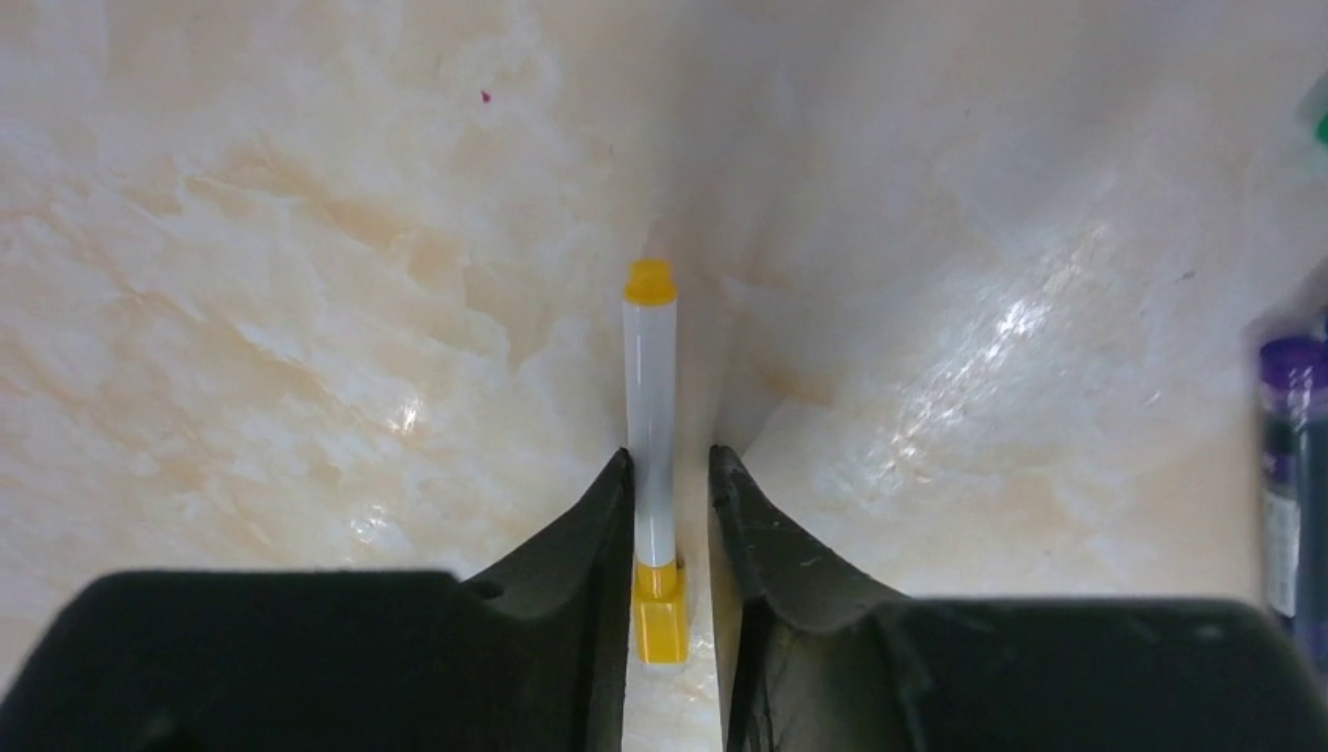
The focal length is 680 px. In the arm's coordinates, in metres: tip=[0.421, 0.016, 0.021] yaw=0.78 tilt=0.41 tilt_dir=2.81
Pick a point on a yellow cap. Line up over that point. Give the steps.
Yellow cap: at (652, 290)
Spot straight below the gripper: (676, 459)
Gap right in the image: about -0.005 m
Gap up in the image: about 0.040 m
Image right, in the arm's axes = (cos(yaw), sin(yaw)) = (cos(0.78), sin(0.78)) = (0.711, 0.703)
Image up, in the arm's axes = (-sin(yaw), cos(yaw)) = (-0.703, 0.711)
Move = gap right * image right + gap up * image up = -0.005 * (0.711, 0.703) + 0.040 * (-0.703, 0.711) = (-0.032, 0.025) m
New position = tip + move = (0.421, 0.016) + (-0.032, 0.025) = (0.389, 0.041) m
Length of the move = sqrt((-0.032)^2 + 0.025^2) = 0.041 m
Lined up before moving (within 0.02 m)? 0.041 >= 0.02, so no
